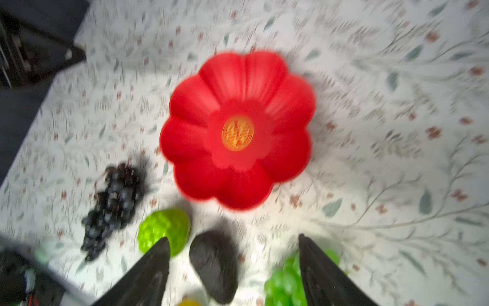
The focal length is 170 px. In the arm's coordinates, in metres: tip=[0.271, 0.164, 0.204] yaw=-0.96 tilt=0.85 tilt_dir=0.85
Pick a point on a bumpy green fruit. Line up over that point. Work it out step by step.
Bumpy green fruit: at (167, 223)
Going straight down, the gripper lands at: (266, 227)
Gap right in the image ≈ -0.136 m
Gap up in the image ≈ 0.007 m
Image right, in the arm's axes = (cos(yaw), sin(yaw)) = (cos(-0.96), sin(-0.96)) = (0.574, -0.819)
Image up, in the arm's axes = (-sin(yaw), cos(yaw)) = (0.819, 0.574)
Move = gap right × image right + gap up × image up = -0.136 × (0.574, -0.819) + 0.007 × (0.819, 0.574) = (-0.072, 0.115) m
New position = tip + move = (0.271, 0.164) + (-0.072, 0.115) = (0.199, 0.279) m
Length of the move = √((-0.072)² + 0.115²) = 0.136 m
Already lined up (within 0.02 m)? 0.136 ≥ 0.02, so no
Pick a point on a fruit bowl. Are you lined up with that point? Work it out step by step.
Fruit bowl: at (235, 138)
Going straight down, the gripper lands at: (266, 227)
Gap right in the image ≈ -0.046 m
Gap up in the image ≈ 0.140 m
Image right, in the arm's axes = (cos(yaw), sin(yaw)) = (cos(-0.96), sin(-0.96)) = (0.574, -0.819)
Image up, in the arm's axes = (-sin(yaw), cos(yaw)) = (0.819, 0.574)
Move = gap right × image right + gap up × image up = -0.046 × (0.574, -0.819) + 0.140 × (0.819, 0.574) = (0.088, 0.118) m
New position = tip + move = (0.271, 0.164) + (0.088, 0.118) = (0.359, 0.282) m
Length of the move = √(0.088² + 0.118²) = 0.147 m
Lined up (within 0.02 m)? 0.147 ≥ 0.02, so no
